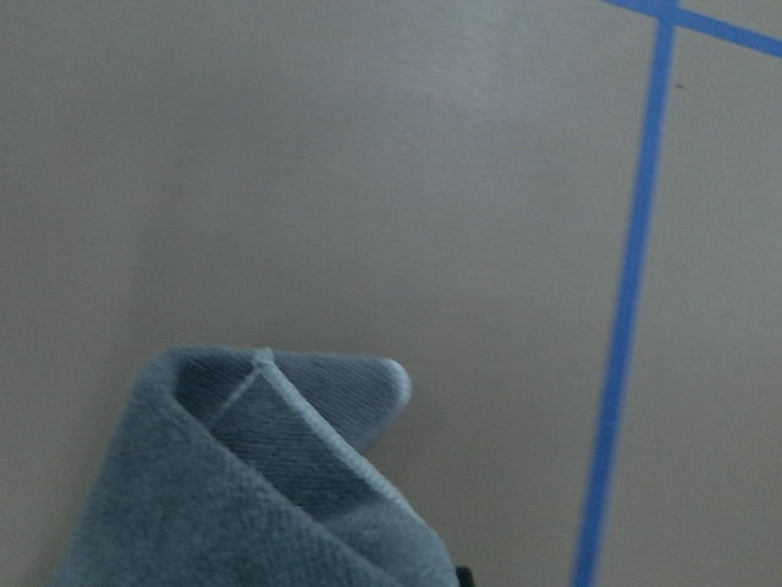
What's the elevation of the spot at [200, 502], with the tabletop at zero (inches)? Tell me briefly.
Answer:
Its height is 2.0 inches.
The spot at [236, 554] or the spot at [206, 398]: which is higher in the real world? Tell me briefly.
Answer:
It's the spot at [236, 554].
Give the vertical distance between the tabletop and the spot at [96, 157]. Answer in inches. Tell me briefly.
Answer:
It's 0.0 inches up.
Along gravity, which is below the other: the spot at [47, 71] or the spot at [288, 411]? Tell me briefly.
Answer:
The spot at [47, 71] is lower.
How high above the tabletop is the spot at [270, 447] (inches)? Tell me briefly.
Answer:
It's 1.2 inches up.
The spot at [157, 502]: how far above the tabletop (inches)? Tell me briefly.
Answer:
Its height is 1.6 inches.
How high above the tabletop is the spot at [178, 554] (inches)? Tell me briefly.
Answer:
It's 2.0 inches up.
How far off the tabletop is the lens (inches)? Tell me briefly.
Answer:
It's 9.0 inches up.
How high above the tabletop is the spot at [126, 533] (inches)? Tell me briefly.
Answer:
It's 1.4 inches up.
